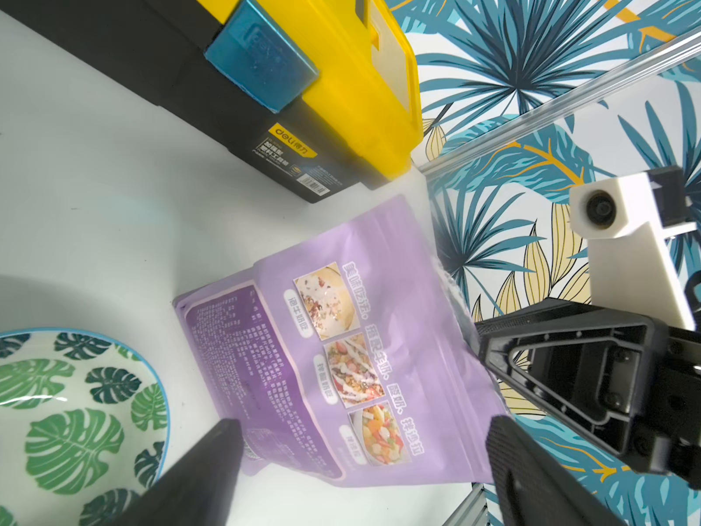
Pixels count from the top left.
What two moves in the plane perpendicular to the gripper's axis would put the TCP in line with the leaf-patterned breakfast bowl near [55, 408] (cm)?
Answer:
left: 19.0 centimetres, then down: 6.9 centimetres
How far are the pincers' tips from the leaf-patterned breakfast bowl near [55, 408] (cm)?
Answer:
21.1 centimetres
